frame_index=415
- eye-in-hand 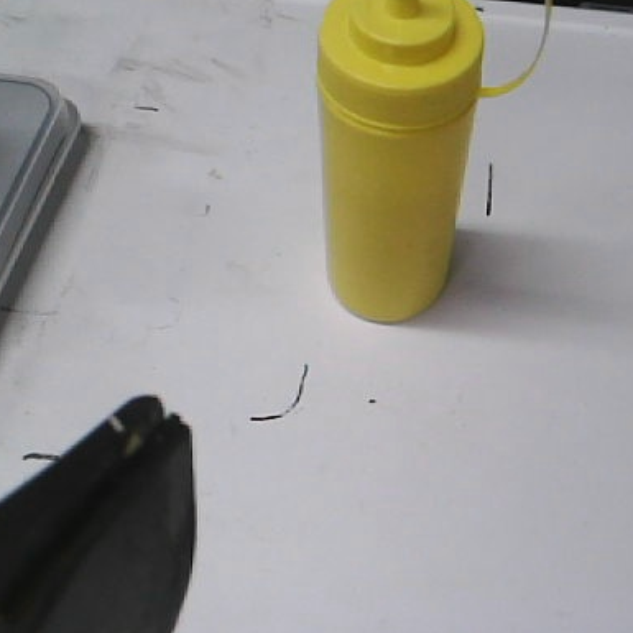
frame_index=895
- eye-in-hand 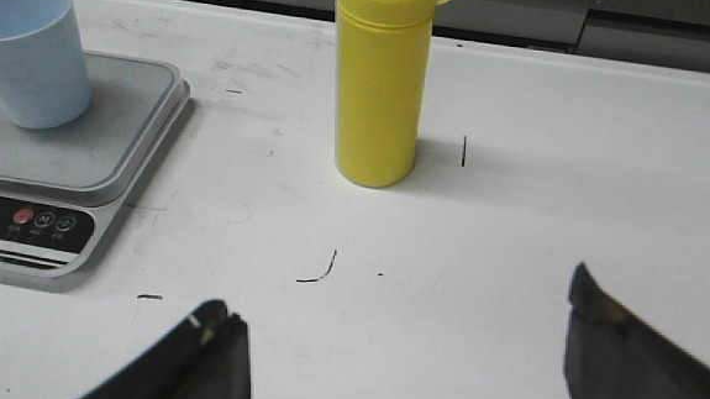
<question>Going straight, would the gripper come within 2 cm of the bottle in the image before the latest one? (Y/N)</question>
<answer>N</answer>
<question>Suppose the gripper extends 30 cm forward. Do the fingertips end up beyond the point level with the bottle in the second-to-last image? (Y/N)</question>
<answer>Y</answer>
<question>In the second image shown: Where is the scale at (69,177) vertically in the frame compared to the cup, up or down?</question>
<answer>Down</answer>
